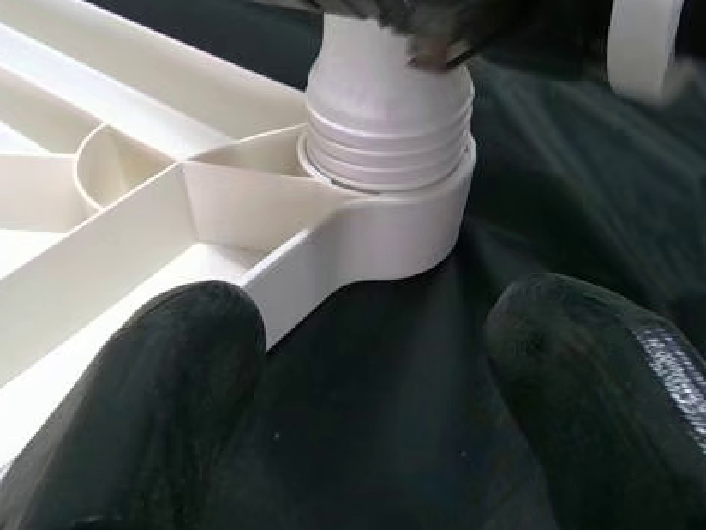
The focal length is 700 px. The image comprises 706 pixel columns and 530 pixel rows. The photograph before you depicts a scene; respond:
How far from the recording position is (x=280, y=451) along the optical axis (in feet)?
0.551

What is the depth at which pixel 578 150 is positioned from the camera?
10.32 inches

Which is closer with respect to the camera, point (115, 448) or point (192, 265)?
point (115, 448)

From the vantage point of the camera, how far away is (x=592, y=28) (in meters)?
0.133

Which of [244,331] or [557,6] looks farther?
[557,6]

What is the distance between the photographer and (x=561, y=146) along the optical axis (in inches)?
10.36

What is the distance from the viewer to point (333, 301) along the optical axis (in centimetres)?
20.1

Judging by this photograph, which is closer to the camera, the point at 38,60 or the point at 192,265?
the point at 192,265

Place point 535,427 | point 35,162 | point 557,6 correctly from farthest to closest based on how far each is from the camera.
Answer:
point 35,162 → point 557,6 → point 535,427

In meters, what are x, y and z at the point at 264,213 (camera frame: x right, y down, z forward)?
(-0.024, -0.014, 0.186)

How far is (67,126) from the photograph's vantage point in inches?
8.87

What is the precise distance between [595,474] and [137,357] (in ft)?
0.160

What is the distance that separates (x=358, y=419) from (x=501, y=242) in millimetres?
80

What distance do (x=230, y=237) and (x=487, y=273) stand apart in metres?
0.078

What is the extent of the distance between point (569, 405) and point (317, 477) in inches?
3.87

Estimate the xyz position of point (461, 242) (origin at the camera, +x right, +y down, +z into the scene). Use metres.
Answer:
(0.034, -0.007, 0.220)

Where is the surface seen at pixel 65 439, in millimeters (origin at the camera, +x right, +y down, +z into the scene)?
(-25, 15, 60)

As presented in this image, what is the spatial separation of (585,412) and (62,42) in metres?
0.249

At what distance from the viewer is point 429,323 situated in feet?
0.649

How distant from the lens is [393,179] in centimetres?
17.8

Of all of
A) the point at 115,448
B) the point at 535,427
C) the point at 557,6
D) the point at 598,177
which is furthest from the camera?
the point at 598,177

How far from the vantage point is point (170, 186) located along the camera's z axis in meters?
0.178

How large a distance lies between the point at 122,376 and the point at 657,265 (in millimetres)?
195
